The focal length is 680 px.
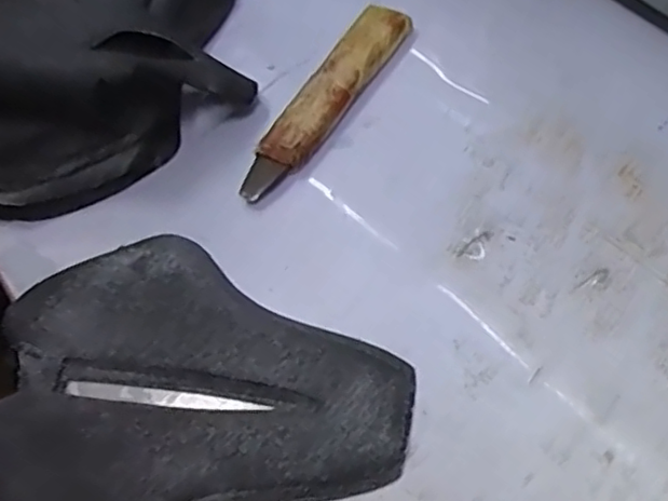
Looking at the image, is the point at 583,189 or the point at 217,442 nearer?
the point at 217,442

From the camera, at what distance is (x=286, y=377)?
387 mm

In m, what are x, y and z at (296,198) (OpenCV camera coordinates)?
(-0.024, -0.034, 0.467)

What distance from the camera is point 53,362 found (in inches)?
16.58

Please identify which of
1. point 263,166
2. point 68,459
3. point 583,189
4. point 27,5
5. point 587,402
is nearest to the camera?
point 587,402

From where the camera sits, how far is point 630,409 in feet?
1.125

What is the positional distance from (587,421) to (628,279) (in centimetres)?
9.4

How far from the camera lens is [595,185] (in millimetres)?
425

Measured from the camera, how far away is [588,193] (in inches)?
16.64

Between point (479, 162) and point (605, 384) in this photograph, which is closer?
point (605, 384)

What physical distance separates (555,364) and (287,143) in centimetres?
23.0

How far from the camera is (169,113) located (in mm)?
501

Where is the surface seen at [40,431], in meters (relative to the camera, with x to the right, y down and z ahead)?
(-0.158, 0.100, 0.396)

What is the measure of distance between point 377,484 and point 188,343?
0.138 metres

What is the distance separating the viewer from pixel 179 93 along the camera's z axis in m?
0.519

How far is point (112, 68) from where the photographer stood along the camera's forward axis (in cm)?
46.3

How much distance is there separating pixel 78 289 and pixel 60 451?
4.04 inches

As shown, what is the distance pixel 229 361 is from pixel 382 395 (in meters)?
0.092

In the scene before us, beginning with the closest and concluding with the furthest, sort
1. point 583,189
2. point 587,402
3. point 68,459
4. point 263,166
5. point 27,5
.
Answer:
1. point 587,402
2. point 68,459
3. point 583,189
4. point 263,166
5. point 27,5

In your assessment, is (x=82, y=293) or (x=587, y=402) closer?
(x=587, y=402)

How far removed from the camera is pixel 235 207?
46.4 cm

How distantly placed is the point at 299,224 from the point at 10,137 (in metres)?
0.193

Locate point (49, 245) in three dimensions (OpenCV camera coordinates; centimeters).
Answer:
(-18.3, -0.2, 47.8)
